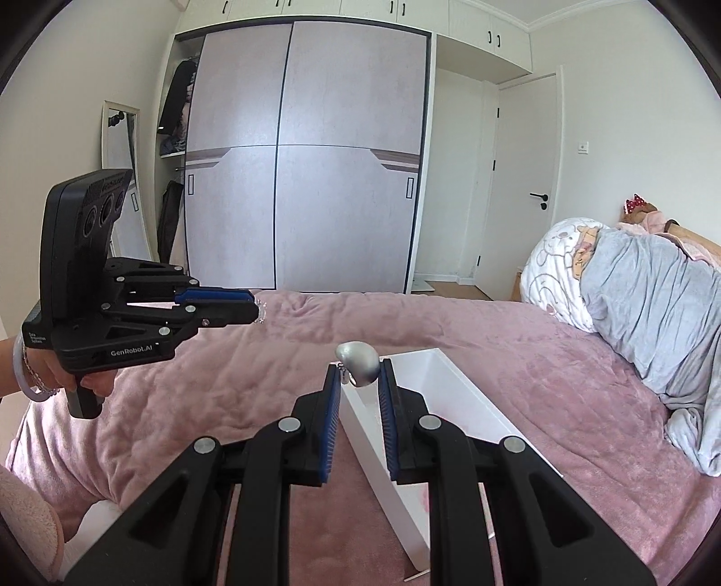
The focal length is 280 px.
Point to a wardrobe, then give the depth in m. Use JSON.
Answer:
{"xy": [307, 171], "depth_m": 1.562}

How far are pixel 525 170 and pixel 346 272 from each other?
164.5cm

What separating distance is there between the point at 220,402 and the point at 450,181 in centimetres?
247.2

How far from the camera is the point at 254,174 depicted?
1529mm

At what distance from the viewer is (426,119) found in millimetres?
1503

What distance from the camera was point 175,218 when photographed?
1.579 m

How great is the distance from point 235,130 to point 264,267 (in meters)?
0.960

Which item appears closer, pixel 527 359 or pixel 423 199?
pixel 527 359

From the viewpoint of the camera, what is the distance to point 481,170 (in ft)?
7.274

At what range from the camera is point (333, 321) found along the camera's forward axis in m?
0.611

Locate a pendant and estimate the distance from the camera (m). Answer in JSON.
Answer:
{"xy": [358, 363], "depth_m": 0.111}

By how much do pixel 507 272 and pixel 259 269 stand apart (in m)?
1.967

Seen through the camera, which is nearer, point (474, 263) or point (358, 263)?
point (358, 263)

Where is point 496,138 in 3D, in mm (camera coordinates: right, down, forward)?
(1269, -1503, 2041)

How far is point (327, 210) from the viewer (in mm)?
1681

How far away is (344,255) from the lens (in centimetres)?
182.1

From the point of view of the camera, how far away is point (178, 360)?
0.434 m

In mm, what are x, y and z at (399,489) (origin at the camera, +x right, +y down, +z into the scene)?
(35, 173, 207)

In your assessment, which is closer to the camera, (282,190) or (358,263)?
(282,190)
